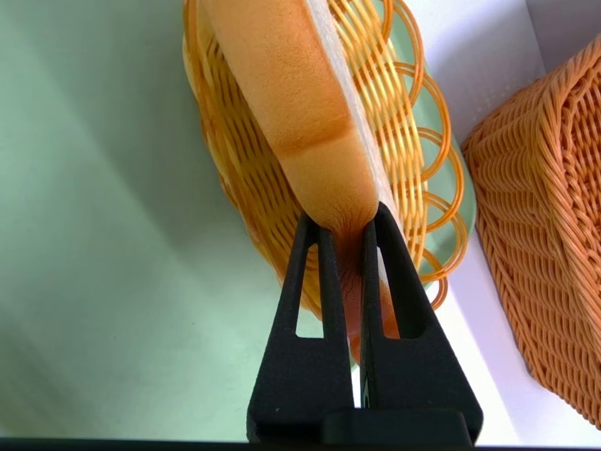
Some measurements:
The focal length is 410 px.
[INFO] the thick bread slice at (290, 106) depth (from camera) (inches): 3.7
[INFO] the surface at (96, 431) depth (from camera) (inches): 6.3
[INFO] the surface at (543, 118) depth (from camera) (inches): 7.4
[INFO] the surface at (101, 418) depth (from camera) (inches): 6.4
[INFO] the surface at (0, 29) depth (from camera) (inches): 5.7
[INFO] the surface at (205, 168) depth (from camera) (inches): 7.3
